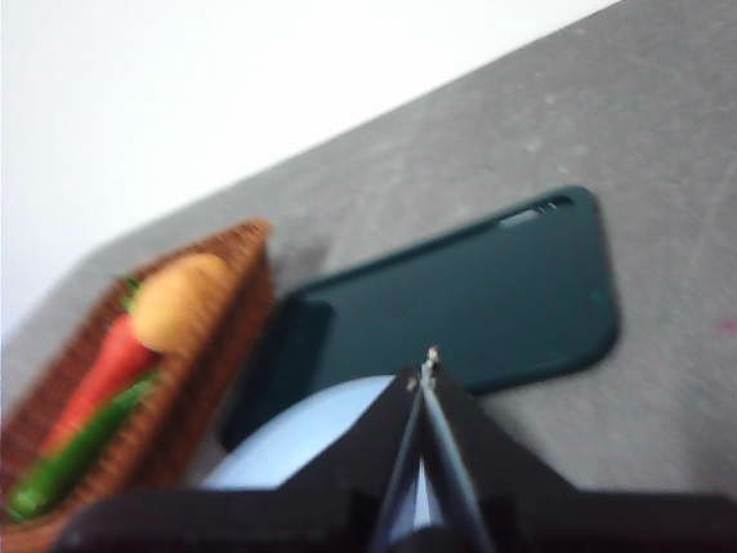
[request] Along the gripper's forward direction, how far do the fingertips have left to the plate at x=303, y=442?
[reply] 6.0in
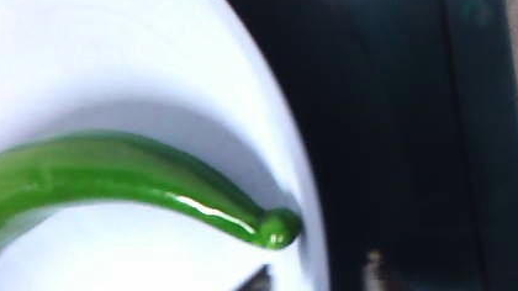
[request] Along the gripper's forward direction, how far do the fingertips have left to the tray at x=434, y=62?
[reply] 0.6in
